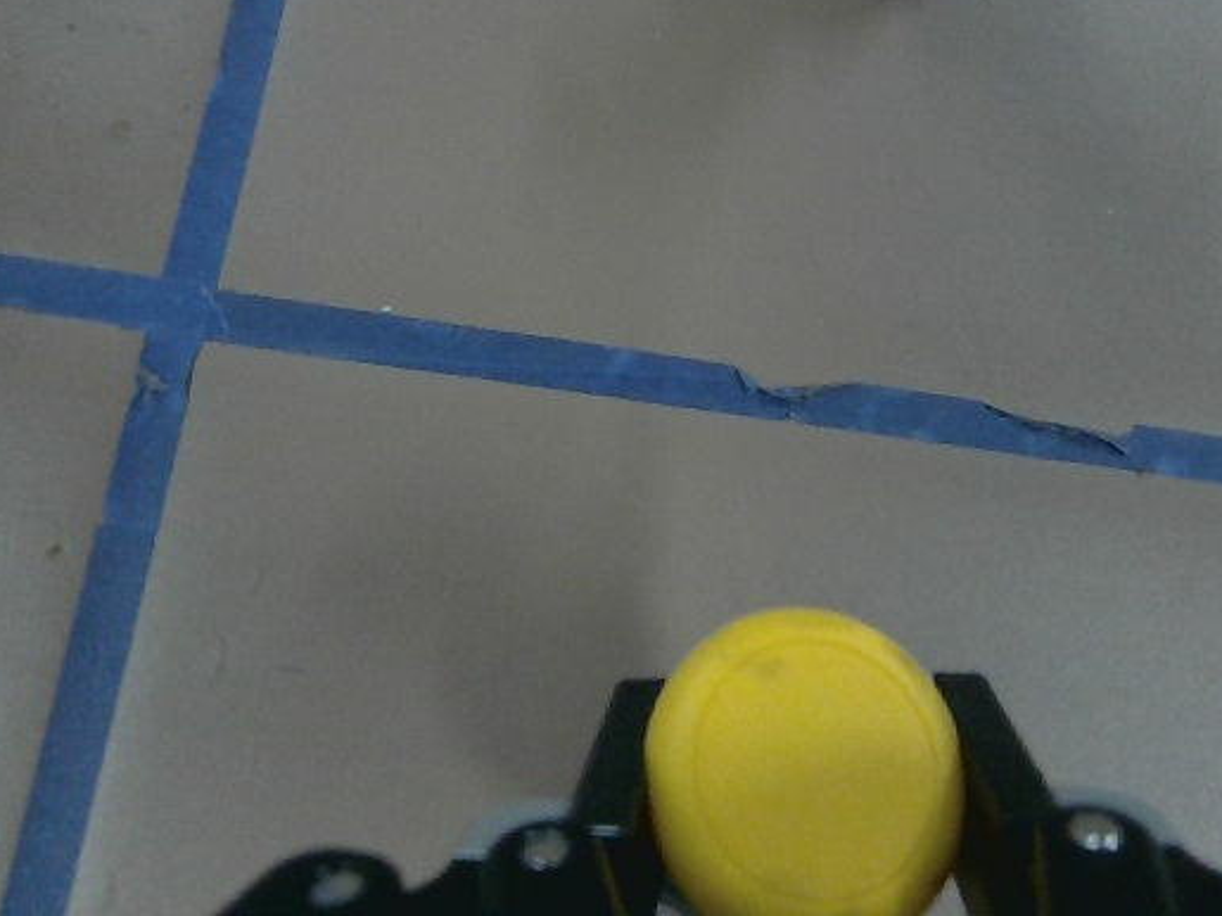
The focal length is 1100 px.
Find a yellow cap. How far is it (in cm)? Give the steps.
Location: (800, 739)
Edges: (648, 762), (959, 762)
Size in pixels = 959 - 648 = 311 px
True size ≈ 3.9 cm
Distance from the camera = focal length × true size / size in pixels = 1100 × 3.9 / 311 = 13.8 cm
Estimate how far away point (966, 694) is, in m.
0.150
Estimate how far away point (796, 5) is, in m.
0.238
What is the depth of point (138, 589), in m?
0.191
